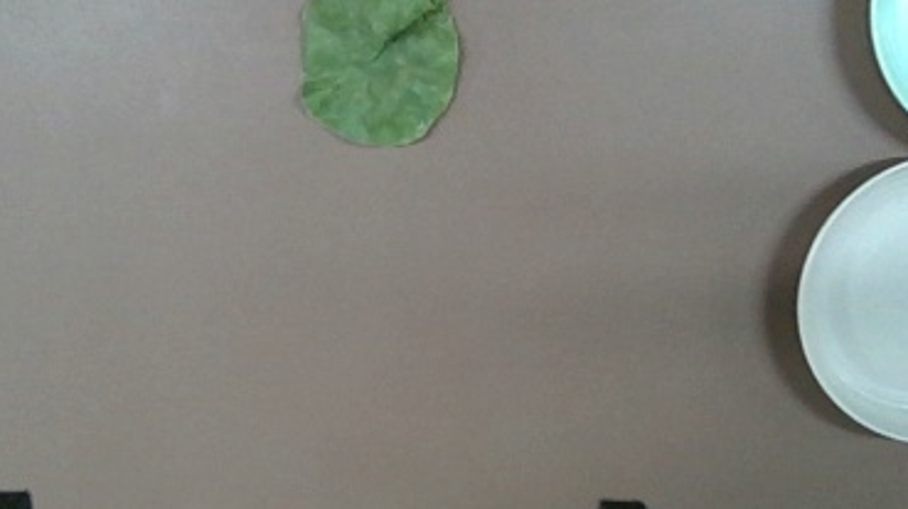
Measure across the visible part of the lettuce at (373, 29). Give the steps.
Physical span ~ 10.0 cm
Endpoints: (303, 29), (456, 29)
Span in the image = 456 - 303 = 153 px
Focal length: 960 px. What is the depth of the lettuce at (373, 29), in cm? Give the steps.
Depth = focal length * physical span / span in the image = 960 * 10.0 / 153 = 62.7 cm
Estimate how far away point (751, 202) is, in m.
0.641
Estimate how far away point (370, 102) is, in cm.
63.3
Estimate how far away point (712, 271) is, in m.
0.647
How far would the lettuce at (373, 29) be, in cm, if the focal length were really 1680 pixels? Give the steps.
Depth = focal length * physical span / span in the image = 1680 * 10.0 / 153 = 109.8 cm
